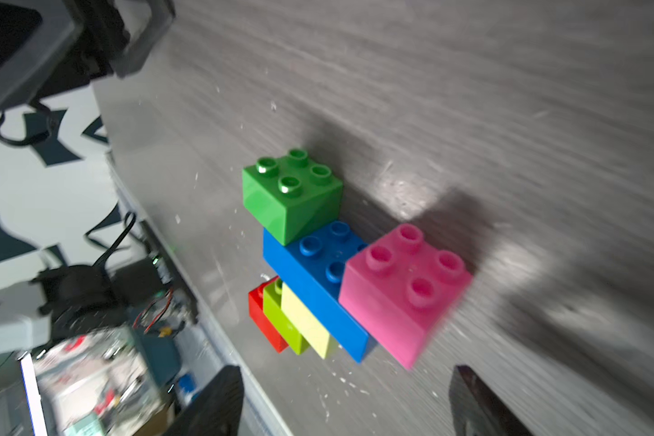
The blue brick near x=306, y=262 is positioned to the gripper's left.
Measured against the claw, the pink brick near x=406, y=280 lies right.
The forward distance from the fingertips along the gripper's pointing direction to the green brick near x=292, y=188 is 5cm.
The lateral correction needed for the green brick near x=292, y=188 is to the left.
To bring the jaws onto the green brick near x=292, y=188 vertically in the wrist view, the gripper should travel 4cm up.
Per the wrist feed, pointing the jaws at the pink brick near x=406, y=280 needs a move up.
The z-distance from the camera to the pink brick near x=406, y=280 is 10cm.
